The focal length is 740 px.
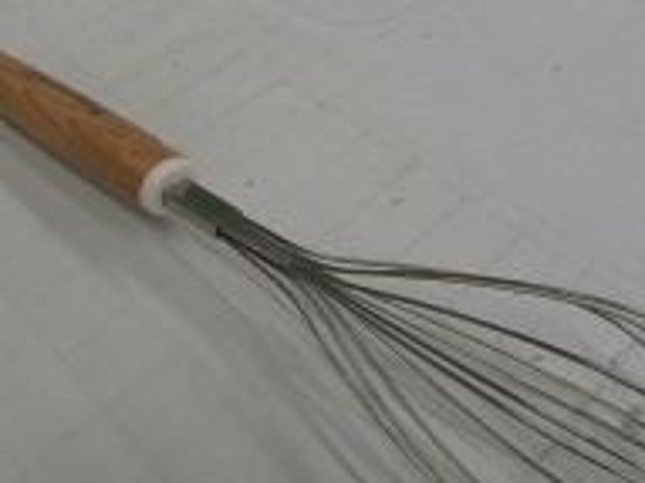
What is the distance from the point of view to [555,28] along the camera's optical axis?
277 mm

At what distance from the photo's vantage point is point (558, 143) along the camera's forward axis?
0.239m

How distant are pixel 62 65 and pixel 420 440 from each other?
0.584 feet

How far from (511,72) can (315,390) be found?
140mm

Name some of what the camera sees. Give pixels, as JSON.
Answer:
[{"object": "wires", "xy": [528, 423]}]

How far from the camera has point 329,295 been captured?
0.639 ft

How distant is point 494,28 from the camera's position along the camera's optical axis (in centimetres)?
27.6

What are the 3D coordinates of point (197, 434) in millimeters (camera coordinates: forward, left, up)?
(170, 29, -44)

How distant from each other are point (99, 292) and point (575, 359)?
0.400ft

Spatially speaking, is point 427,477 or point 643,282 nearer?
point 427,477

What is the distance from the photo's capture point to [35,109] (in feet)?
0.690

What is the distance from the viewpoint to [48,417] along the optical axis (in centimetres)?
17.0

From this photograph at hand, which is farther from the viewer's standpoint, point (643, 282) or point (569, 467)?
point (643, 282)

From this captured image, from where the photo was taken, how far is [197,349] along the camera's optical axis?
184 millimetres

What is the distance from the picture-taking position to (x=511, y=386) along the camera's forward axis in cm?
18.4

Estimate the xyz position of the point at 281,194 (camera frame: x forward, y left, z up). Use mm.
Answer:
(219, 13, 14)

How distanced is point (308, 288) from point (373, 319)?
0.061 ft

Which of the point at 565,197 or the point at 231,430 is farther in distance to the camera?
the point at 565,197
